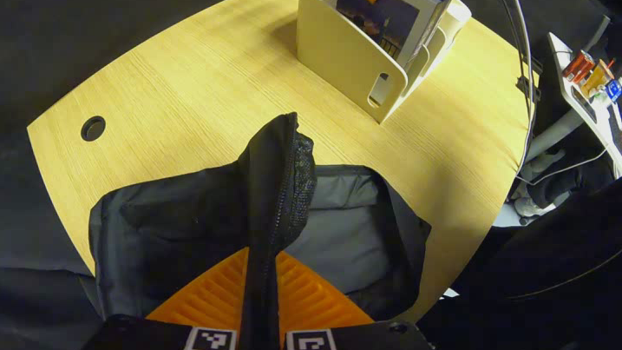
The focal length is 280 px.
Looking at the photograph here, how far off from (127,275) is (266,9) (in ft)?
2.107

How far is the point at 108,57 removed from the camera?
16.09 inches

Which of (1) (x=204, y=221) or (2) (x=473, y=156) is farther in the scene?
(2) (x=473, y=156)

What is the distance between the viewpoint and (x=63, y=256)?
1.729 feet

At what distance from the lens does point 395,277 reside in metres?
0.362

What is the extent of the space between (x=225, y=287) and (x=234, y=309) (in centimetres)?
1.7

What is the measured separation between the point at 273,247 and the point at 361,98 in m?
0.380

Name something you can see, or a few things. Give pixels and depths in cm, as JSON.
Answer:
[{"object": "wooden table", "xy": [192, 88], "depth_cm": 43.8}, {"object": "black schoolbag", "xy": [192, 227], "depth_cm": 31.1}, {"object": "cream bookshelf", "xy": [348, 55], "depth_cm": 38.4}]

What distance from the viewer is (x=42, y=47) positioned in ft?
0.824

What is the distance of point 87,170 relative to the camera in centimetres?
36.2

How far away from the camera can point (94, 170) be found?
14.35 inches

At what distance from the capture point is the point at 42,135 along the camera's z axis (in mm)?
359

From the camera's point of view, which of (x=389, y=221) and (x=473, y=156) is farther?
(x=473, y=156)

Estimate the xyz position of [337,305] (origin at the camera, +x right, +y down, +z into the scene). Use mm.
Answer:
(13, 57, 97)

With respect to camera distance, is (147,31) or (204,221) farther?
(147,31)

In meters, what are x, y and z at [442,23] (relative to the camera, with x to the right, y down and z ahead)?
(0.288, -0.330, 0.440)

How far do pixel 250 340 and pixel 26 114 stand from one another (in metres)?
0.640

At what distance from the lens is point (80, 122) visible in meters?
0.383
